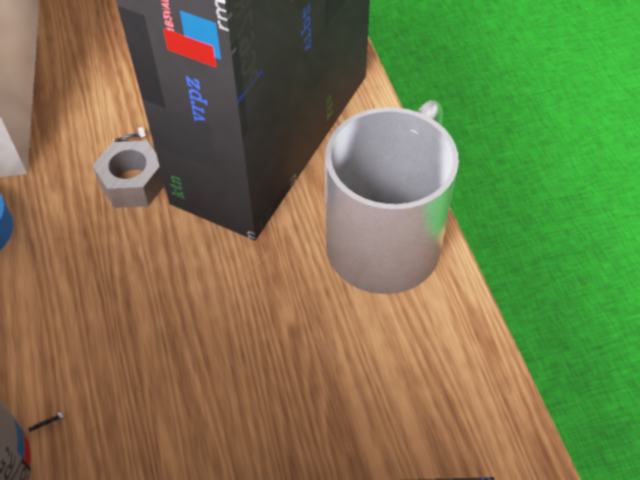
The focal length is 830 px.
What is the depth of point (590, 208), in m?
1.576
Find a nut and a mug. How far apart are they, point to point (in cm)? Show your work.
Nut: at (123, 163), depth ≈ 54.3 cm
Mug: at (388, 174), depth ≈ 50.9 cm
Difference across the image ≈ 17.1 cm
Depth difference = 54.3 − 50.9 = 3.4 cm
Straight-line distance = √(difference across the image² + depth difference²) = √(17.1² + 3.4²) = 17.4 cm
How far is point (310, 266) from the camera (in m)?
0.506
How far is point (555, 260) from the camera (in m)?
1.509
